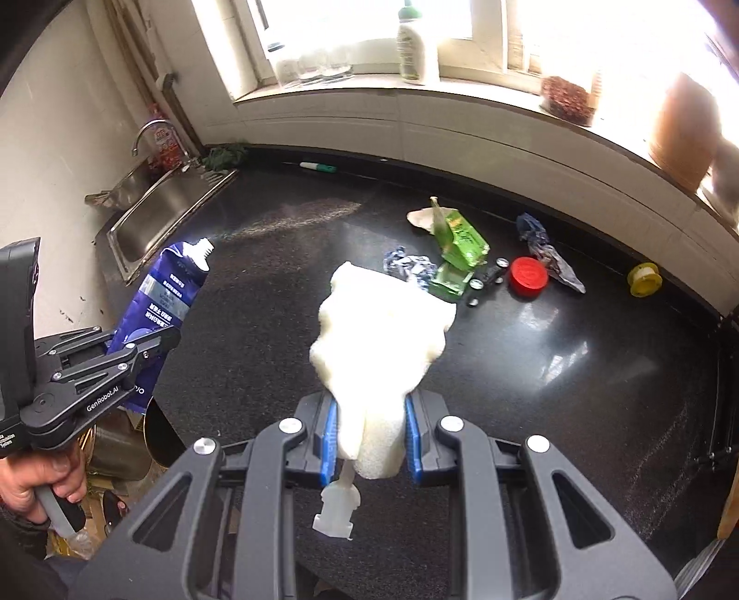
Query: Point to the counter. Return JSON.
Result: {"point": [578, 369]}
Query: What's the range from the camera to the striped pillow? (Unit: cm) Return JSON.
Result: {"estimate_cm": null}
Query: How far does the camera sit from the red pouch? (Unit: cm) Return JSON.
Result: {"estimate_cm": null}
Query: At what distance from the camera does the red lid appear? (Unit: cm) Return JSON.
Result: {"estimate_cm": 30.3}
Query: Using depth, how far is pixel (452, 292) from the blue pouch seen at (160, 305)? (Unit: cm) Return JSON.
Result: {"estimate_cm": 26.9}
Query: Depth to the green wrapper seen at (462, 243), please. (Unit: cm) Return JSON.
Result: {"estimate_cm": 30.0}
